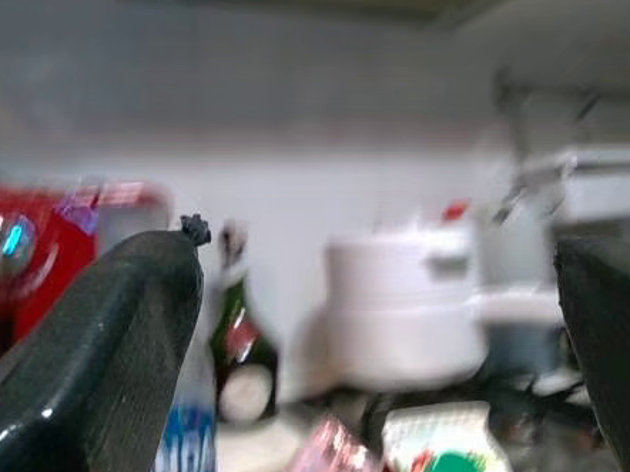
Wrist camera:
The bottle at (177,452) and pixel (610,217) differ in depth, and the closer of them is the bottle at (177,452).
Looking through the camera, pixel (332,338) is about 68.3 centimetres away.
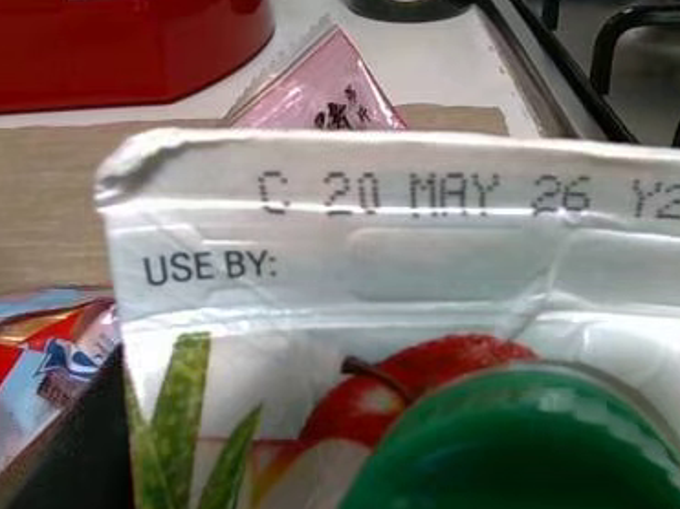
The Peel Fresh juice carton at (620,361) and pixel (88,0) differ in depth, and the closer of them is the Peel Fresh juice carton at (620,361).
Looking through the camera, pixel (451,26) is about 44.1 centimetres away.
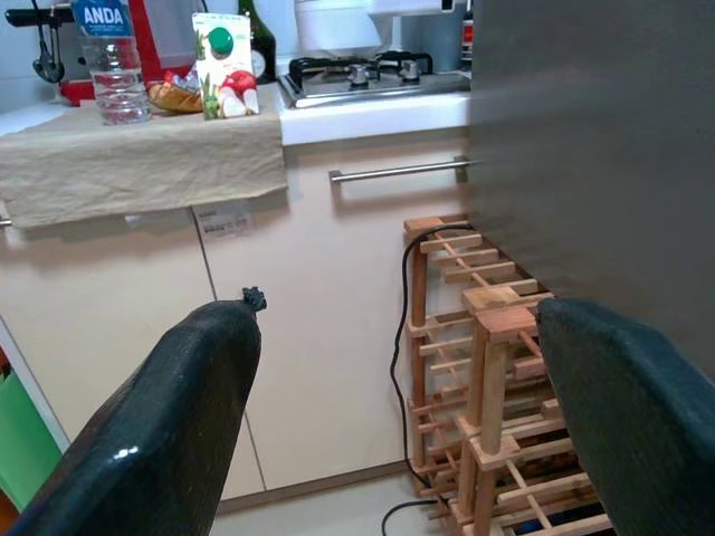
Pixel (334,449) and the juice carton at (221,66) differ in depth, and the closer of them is the juice carton at (221,66).
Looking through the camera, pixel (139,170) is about 53.4 centimetres away.
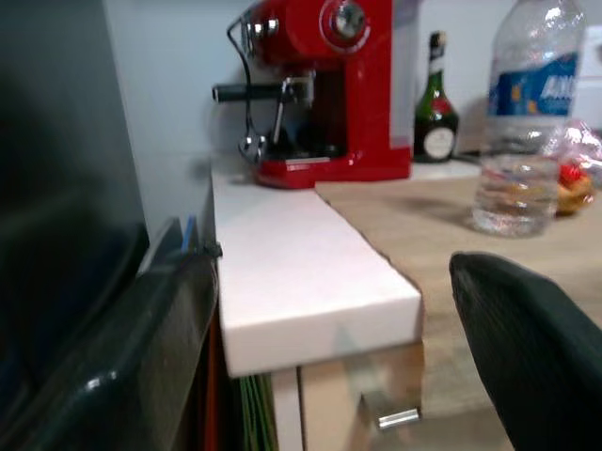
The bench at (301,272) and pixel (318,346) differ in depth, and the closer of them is pixel (318,346).
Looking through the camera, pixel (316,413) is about 25.1 centimetres away.
